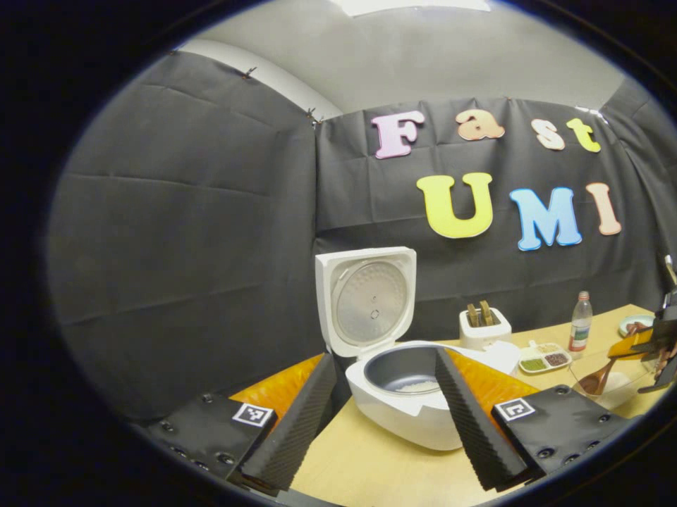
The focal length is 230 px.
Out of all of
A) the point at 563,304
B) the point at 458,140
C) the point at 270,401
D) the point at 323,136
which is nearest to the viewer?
the point at 270,401

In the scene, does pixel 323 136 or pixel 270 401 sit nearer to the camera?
pixel 270 401

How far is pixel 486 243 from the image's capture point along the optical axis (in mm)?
824

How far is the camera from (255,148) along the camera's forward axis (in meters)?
0.88

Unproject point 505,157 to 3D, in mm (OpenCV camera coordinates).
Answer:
(784, -551, 774)

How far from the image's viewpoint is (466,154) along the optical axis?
0.87m

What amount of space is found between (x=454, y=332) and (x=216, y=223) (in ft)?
3.66

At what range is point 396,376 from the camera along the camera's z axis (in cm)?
46.5

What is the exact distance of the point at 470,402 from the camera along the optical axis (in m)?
0.07

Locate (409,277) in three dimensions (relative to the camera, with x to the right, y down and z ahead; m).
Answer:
(0.170, 0.065, 0.520)

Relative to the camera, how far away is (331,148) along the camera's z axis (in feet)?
3.99

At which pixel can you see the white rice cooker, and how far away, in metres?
[395,415], 0.276 metres

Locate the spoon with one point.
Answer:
[594, 382]

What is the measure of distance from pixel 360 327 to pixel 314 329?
0.64 m

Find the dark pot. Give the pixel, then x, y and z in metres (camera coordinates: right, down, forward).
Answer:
(405, 370), at (0.154, 0.333, 0.474)

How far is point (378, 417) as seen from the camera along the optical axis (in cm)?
32.8

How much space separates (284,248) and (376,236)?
424mm

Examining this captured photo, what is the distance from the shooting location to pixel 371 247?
1040mm

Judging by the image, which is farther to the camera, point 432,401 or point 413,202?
point 413,202

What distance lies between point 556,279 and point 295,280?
1.23 meters
